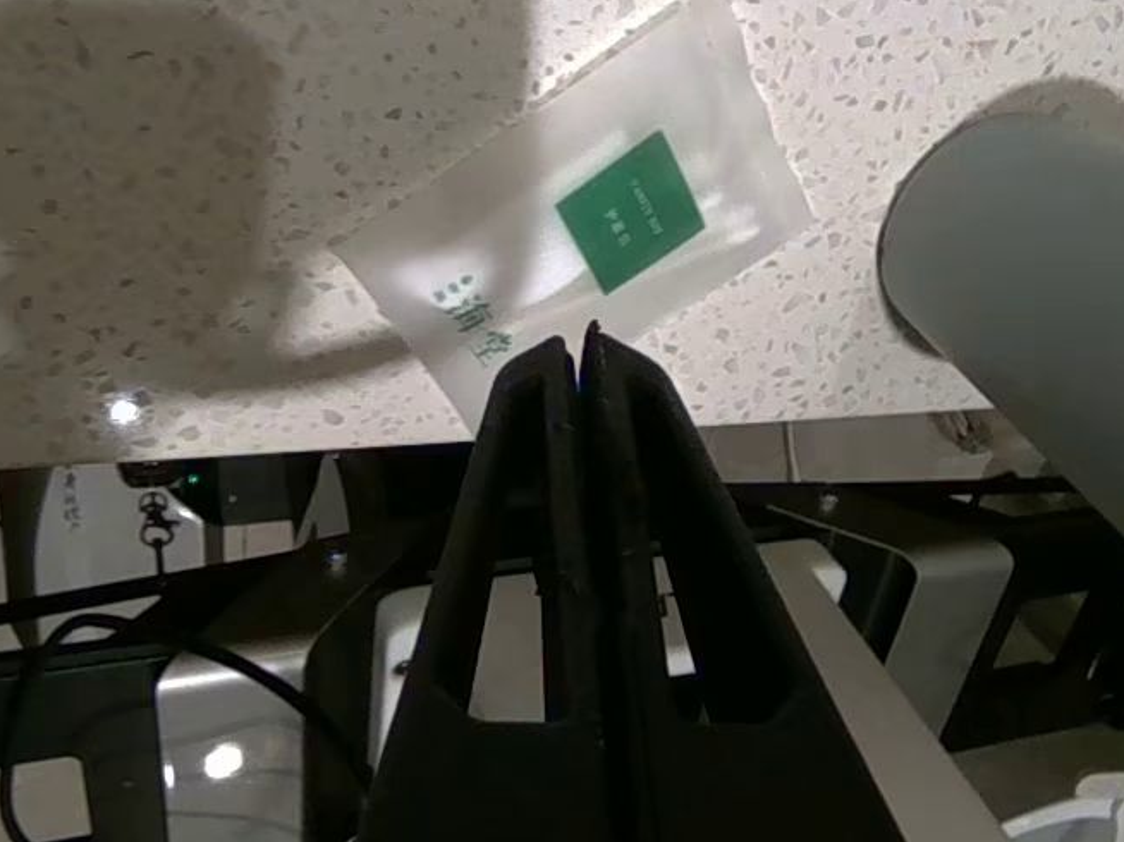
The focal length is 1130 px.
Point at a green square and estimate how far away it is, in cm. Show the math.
Pixel: (633, 219)
Edge pixels: (580, 247), (683, 178)
Size in pixels = sqrt((683 - 580)^2 + (247 - 178)^2) = 124 px
Real size ≈ 2.7 cm
Distance from the camera = focal length * real size / size in pixels = 1130 * 2.7 / 124 = 24.6 cm
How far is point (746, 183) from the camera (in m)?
0.255
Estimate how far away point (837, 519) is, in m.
0.482
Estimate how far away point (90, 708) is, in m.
0.385
